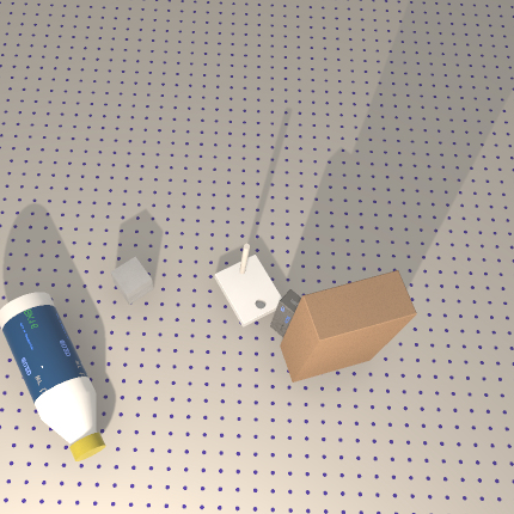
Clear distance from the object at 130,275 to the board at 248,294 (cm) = 6.5 cm
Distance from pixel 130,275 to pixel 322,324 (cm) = 22.2 cm
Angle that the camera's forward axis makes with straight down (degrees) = 24 degrees
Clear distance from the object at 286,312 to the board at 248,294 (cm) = 0.7 cm
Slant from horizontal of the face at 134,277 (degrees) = 0 degrees
